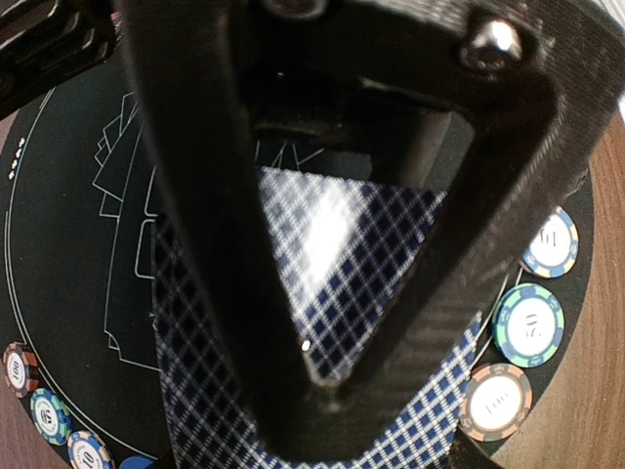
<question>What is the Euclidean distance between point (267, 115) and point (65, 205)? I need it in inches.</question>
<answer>7.8 inches</answer>
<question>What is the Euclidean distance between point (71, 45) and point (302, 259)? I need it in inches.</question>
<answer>3.0 inches</answer>
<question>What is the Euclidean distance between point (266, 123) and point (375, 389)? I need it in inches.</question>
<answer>2.5 inches</answer>
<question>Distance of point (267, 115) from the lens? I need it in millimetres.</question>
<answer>75 millimetres</answer>
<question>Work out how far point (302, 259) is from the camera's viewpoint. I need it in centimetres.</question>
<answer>5.8 centimetres</answer>
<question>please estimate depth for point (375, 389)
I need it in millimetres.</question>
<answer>42 millimetres</answer>
